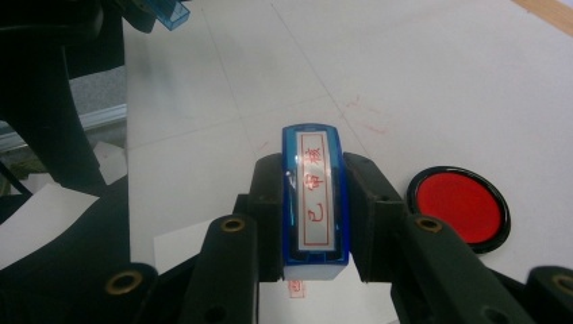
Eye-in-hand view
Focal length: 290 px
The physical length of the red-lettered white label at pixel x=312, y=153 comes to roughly 1.4 inches.
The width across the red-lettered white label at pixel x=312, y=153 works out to 0.4 inches.
